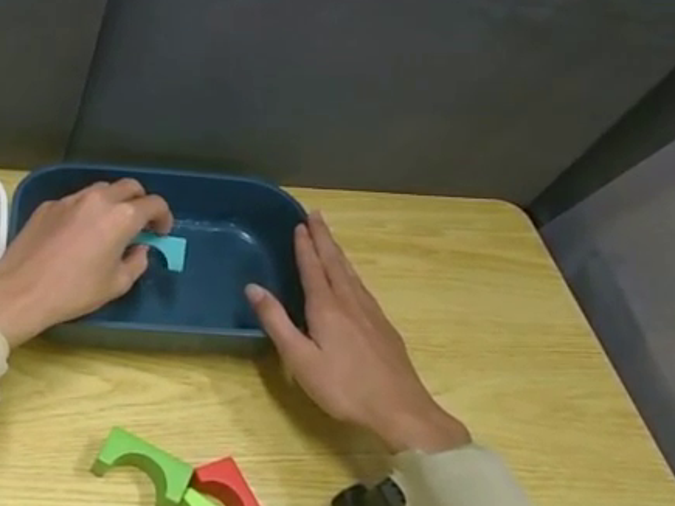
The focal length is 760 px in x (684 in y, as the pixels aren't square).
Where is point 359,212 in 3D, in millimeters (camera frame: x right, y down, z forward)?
(20, -42, 761)

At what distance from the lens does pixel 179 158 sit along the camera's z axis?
670mm

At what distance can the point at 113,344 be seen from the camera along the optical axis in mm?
577

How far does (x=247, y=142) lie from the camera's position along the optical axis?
667mm

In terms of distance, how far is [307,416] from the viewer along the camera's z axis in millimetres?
612

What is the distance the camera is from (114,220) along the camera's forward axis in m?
0.468

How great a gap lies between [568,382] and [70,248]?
1.460ft

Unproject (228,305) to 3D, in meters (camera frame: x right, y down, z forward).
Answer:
(-0.085, 0.050, 0.640)

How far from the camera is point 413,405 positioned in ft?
1.770

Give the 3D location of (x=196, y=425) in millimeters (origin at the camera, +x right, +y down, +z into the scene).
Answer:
(-99, 139, 571)

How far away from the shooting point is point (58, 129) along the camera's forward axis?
58.6cm

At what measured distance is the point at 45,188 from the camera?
0.569 meters

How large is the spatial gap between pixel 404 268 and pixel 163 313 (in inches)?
8.95

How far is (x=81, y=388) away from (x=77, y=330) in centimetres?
4.8

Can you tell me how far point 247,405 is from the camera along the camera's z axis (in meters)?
0.600
